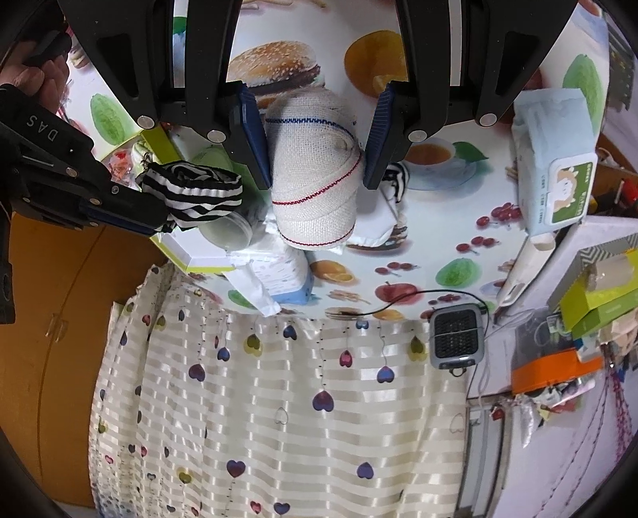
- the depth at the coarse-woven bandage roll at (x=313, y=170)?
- about 9.7 cm
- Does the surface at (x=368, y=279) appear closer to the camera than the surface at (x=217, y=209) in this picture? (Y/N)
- N
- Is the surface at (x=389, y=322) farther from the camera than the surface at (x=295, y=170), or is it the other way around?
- the surface at (x=389, y=322)
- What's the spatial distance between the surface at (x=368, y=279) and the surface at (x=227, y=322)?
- about 55.2 cm
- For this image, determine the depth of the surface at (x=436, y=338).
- about 44.3 cm
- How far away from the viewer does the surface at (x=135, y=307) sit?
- about 80.5 cm
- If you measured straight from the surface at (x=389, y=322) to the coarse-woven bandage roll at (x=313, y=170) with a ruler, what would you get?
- about 62.5 cm
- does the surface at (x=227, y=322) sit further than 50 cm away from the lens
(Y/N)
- Y
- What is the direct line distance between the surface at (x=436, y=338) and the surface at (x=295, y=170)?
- about 48.0 cm
